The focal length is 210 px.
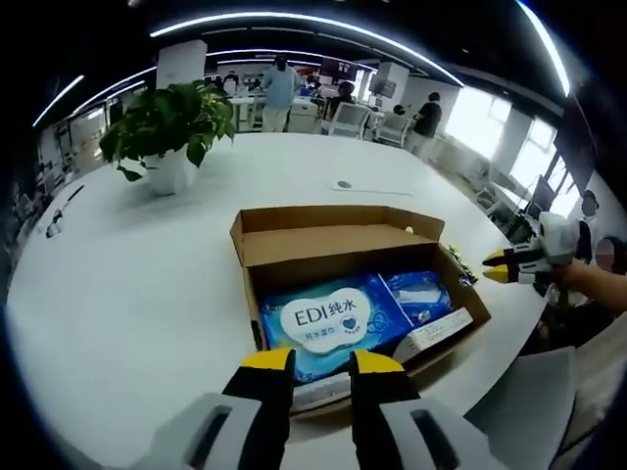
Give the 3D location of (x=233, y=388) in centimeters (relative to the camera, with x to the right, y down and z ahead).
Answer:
(-3.6, 5.4, 6.5)

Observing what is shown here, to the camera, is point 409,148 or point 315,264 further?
point 409,148

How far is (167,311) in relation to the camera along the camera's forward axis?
0.227 meters

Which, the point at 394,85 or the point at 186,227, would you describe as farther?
the point at 394,85

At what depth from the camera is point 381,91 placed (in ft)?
8.661

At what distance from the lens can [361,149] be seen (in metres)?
0.886

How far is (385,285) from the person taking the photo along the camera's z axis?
0.264 meters

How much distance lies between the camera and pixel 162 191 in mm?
400

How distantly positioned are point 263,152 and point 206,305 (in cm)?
60.7

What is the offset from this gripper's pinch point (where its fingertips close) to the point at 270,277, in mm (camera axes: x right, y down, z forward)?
(-56, -25, 100)

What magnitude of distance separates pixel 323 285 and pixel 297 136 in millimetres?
869

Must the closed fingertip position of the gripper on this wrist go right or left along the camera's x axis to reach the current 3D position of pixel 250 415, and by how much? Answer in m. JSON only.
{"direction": "left", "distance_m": 0.022}

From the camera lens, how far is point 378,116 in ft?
9.233

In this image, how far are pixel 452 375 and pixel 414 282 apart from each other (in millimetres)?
166

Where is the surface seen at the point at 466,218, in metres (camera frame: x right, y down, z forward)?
(0.527, -0.133, 0.617)

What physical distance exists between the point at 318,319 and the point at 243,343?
0.336 feet

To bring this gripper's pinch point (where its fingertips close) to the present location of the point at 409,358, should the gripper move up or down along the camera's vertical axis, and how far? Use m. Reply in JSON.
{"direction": "down", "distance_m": 0.076}

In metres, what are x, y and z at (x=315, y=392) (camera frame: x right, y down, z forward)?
(-0.007, 0.140, 0.177)

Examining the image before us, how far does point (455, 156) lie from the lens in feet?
11.676

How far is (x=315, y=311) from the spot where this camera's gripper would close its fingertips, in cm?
11.3

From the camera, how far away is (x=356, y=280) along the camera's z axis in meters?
0.271

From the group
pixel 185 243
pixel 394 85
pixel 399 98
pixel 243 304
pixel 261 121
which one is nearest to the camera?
pixel 243 304

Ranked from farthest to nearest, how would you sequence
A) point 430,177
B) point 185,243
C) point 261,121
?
1. point 261,121
2. point 430,177
3. point 185,243

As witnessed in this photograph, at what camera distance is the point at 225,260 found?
0.312 m

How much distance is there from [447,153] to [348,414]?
16.640ft

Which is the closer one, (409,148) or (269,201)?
(269,201)

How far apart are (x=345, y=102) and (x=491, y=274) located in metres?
2.442
